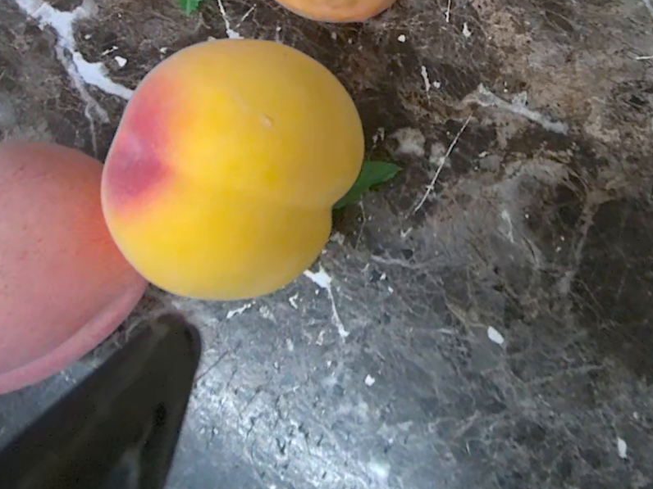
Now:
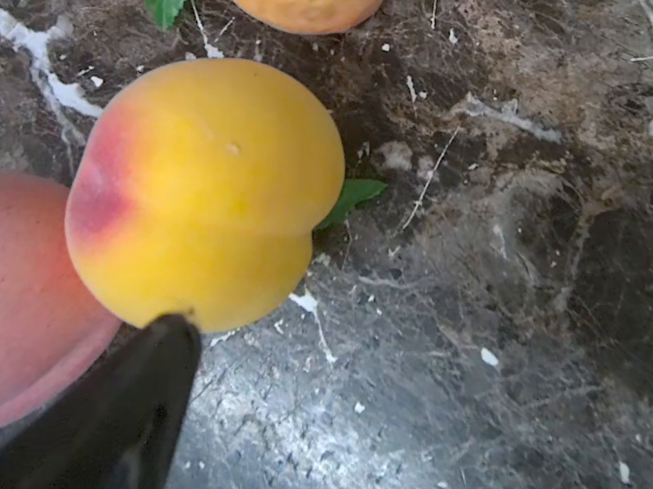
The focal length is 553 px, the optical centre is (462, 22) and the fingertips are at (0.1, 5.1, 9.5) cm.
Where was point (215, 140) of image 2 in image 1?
[250, 113]
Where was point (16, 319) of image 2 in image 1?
[52, 278]
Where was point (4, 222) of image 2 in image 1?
[41, 186]
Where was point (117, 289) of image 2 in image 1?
[152, 252]
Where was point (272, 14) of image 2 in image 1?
[298, 0]
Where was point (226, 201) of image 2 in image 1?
[257, 171]
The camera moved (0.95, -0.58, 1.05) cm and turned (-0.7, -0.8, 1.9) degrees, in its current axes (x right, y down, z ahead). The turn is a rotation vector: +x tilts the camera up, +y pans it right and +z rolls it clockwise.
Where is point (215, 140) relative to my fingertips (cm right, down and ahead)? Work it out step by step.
In image 1: (250, 113)
Lens distortion: small
With the camera's turn undone = (250, 113) rotated by (0.7, 0.8, -1.9) degrees = (262, 112)
Disparity in x = 262 - 215 = 47 px
Pixels from centre = 262 - 462 = -200 px
Depth = (focal length * move right - pixels from centre * move ahead) / disparity = (553 * 0.95 - (-200) * 1.05) / 47 = (525.35 - (-210)) / 47 = 735.35 / 47 = 15.6 cm
Right of the camera: about -7.0 cm
Down from the camera: about 3.1 cm
Offset = (right, down, depth) - fingertips = (-7.0, 3.1, 15.6) - (0.1, 5.1, 9.5) = (-7.1, -2.0, 6.1) cm
Would closing now pinch that exact spot? no
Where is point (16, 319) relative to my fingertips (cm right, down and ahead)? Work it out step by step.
In image 1: (52, 278)
Lens distortion: small
With the camera's turn undone = (52, 278) rotated by (0.7, 0.8, -1.9) degrees = (75, 280)
Disparity in x = 75 - 16 = 59 px
Pixels from centre = 75 - 462 = -387 px
Depth = (focal length * move right - pixels from centre * move ahead) / disparity = (553 * 0.95 - (-387) * 1.05) / 59 = (525.35 - (-406.35)) / 59 = 931.7 / 59 = 15.8 cm
Right of the camera: about -12.8 cm
Down from the camera: about 7.9 cm
Offset = (right, down, depth) - fingertips = (-12.8, 7.9, 15.8) - (0.1, 5.1, 9.5) = (-12.9, 2.8, 6.3) cm
Would closing now pinch that exact spot? no
